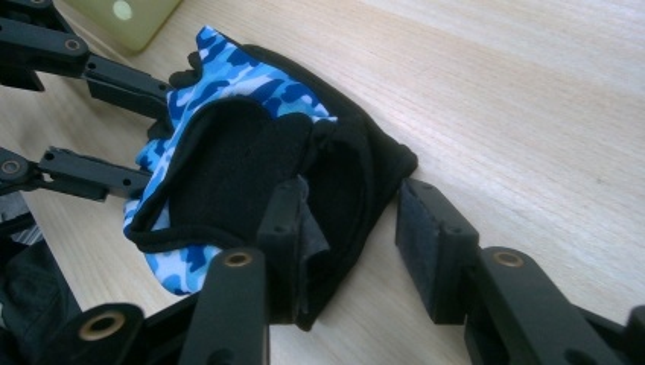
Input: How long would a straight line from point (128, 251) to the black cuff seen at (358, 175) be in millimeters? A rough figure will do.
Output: Roughly 124 mm.
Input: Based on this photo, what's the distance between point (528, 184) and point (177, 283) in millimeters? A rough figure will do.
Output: Roughly 111 mm.
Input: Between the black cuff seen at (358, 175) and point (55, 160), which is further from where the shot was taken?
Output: Point (55, 160).
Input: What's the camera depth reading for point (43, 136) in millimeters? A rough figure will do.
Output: Roughly 212 mm.
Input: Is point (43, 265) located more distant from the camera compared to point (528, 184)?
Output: Yes.
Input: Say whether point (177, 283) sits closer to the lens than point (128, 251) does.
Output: Yes.
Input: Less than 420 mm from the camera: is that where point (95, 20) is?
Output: Yes.
